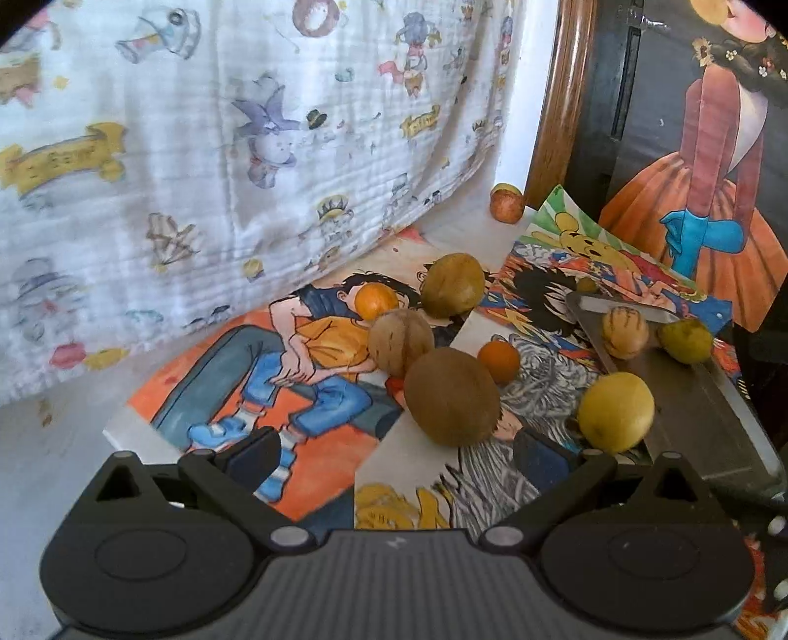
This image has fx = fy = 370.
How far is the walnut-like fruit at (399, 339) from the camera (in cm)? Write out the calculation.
True size ~ 4.6 cm
Endpoints: (376, 363), (423, 316)
Apparent size = sqrt((423 - 376)**2 + (363 - 316)**2) = 66 px
Depth = focal length * true size / apparent size = 370 * 4.6 / 66 = 25.8 cm
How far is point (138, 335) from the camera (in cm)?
17.7
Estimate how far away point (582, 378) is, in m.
0.29
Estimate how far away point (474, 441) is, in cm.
20.3
